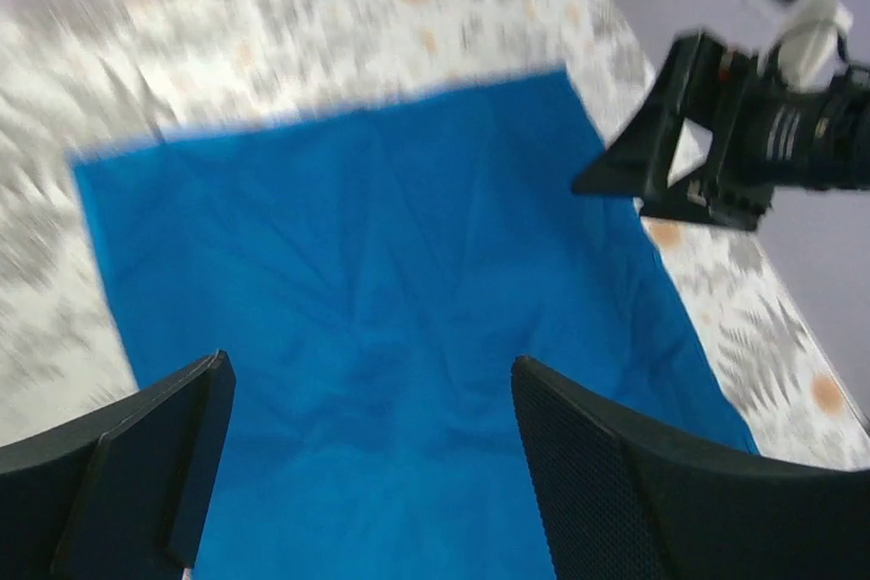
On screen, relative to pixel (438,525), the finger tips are higher.
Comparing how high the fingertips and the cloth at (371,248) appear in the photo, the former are lower.
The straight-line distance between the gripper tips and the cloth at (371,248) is 28 centimetres.
